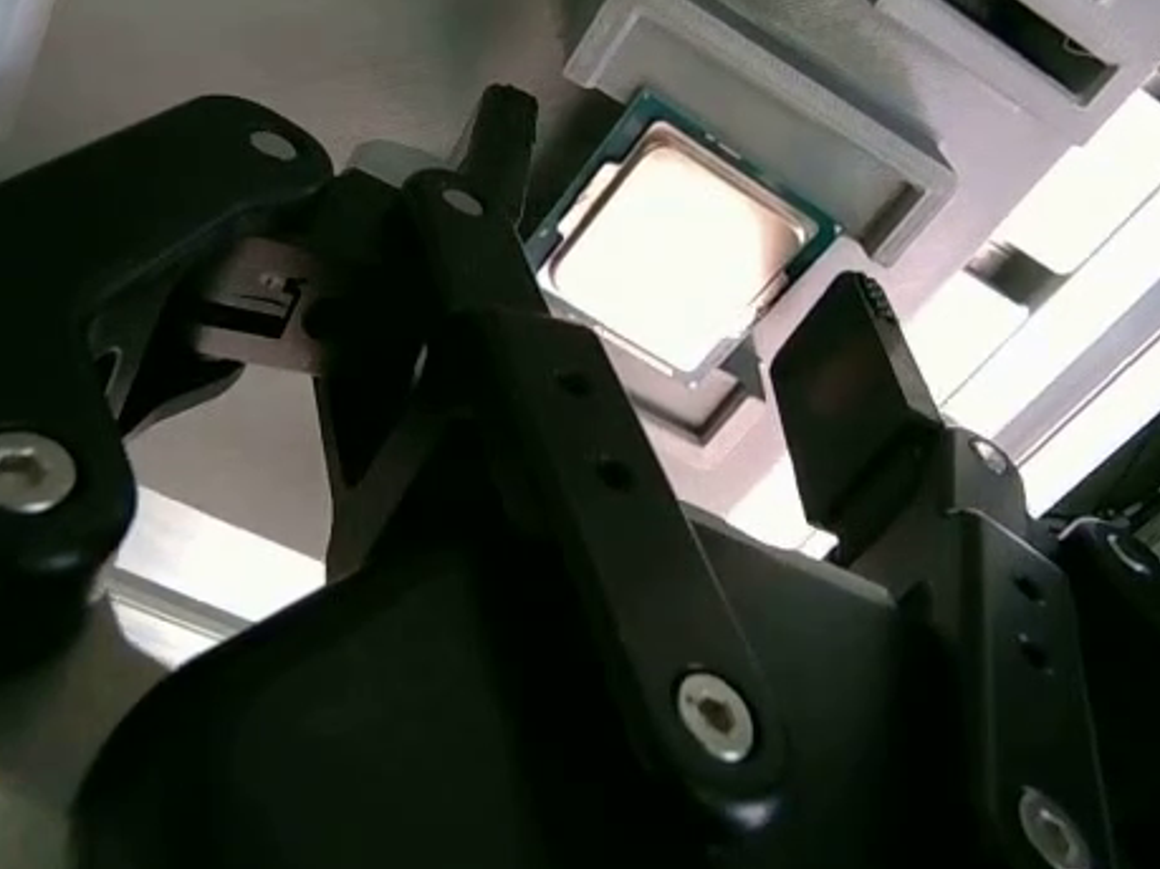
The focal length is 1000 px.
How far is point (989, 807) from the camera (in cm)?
6.7
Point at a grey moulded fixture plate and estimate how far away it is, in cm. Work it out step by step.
Position in the image: (792, 119)
Edge pixels: (594, 12), (935, 213)
Size in the image = sqrt((935 - 594)^2 + (213 - 12)^2) = 396 px
True size: about 5.8 cm
Distance = focal length * true size / size in the image = 1000 * 5.8 / 396 = 14.6 cm
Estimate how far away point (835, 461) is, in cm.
13.3
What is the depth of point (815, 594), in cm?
8.7
